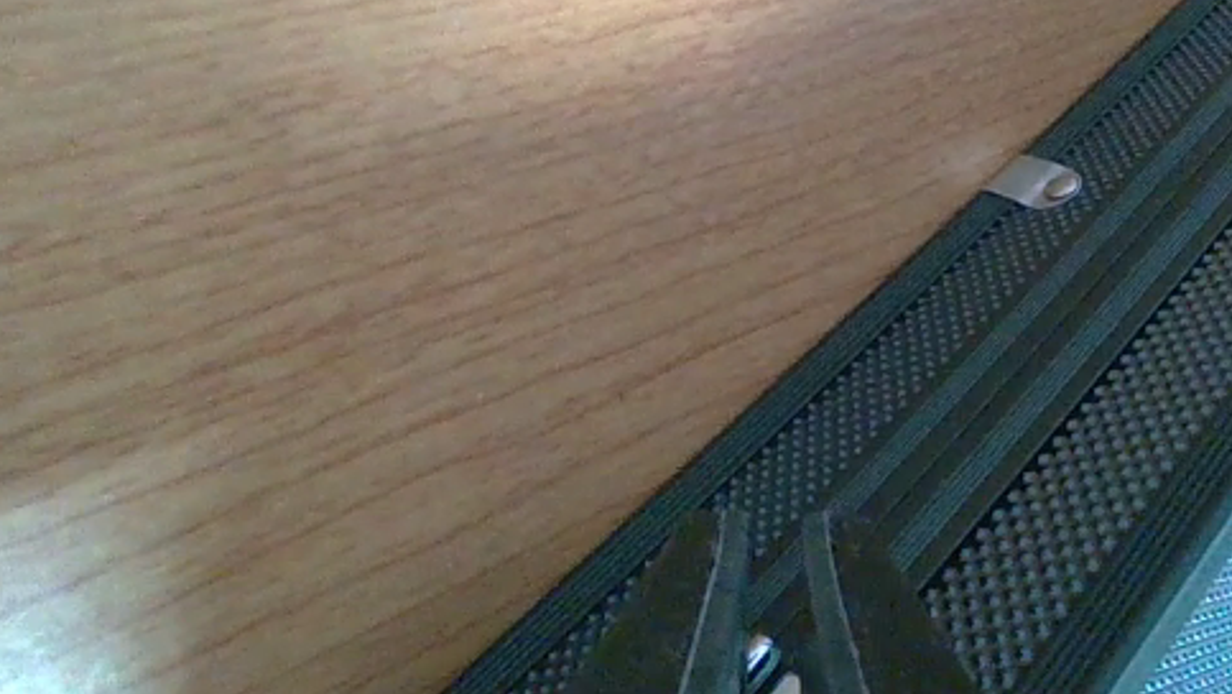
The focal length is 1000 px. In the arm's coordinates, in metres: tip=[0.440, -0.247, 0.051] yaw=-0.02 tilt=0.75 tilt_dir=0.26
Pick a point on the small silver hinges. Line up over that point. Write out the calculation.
Small silver hinges: at (1036, 182)
Where the gripper would land: (574, 442)
Error right in the image: about 0.082 m
Error up in the image: about 0.022 m
Image right, in the arm's axes = (cos(yaw), sin(yaw)) = (cos(-0.02), sin(-0.02)) = (1.000, -0.020)
Image up, in the arm's axes = (-sin(yaw), cos(yaw)) = (0.020, 1.000)
Move = error right * image right + error up * image up = 0.082 * (1.000, -0.020) + 0.022 * (0.020, 1.000) = (0.082, 0.020) m
Goal = tip + move = (0.440, -0.247) + (0.082, 0.020) = (0.522, -0.227) m
Distance to move = sqrt(0.082^2 + 0.020^2) = 0.084 m
Lined up to begin with (within 0.02 m)? 0.084 >= 0.02, so no
